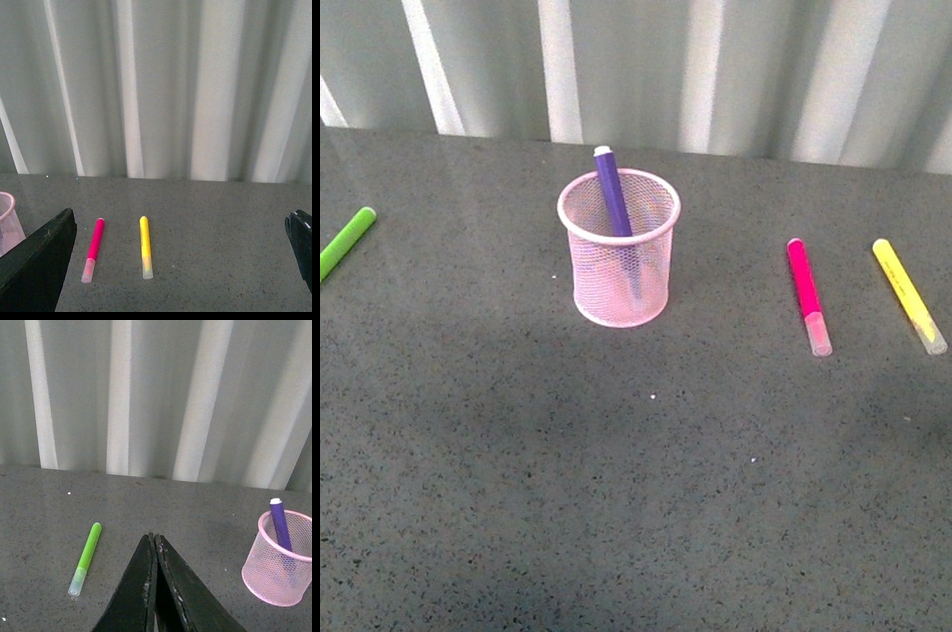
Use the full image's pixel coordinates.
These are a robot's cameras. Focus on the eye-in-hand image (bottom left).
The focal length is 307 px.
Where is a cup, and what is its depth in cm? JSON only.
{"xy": [289, 557], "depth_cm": 35.1}
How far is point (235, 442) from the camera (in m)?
0.637
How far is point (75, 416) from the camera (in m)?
0.617
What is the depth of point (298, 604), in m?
0.400
